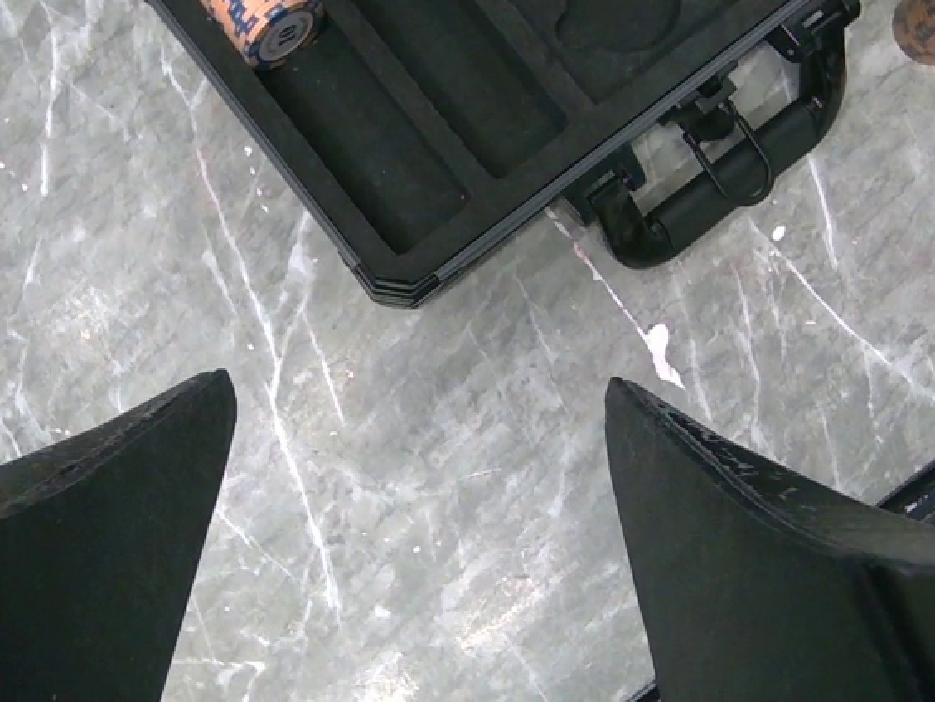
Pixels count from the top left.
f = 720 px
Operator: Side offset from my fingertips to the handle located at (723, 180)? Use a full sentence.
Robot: The side offset from the fingertips to the handle located at (723, 180) works out to 0.132 m to the right.
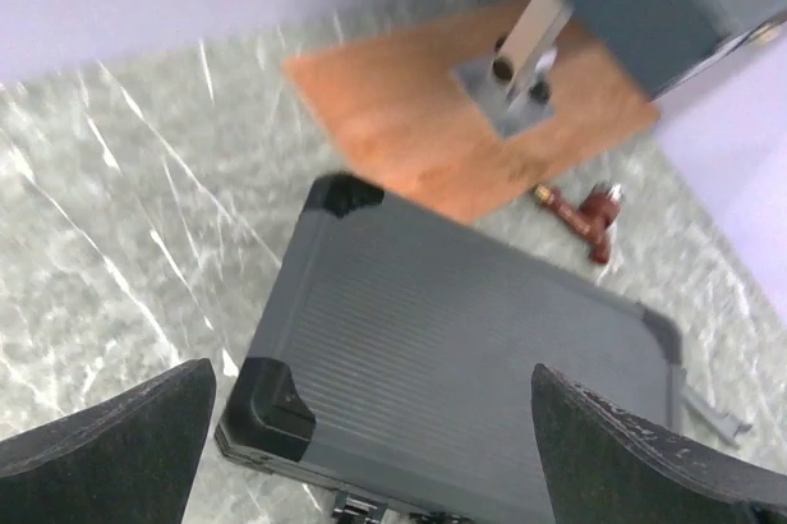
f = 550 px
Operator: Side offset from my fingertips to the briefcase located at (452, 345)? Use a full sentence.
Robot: The side offset from the fingertips to the briefcase located at (452, 345) works out to 0.045 m to the right.
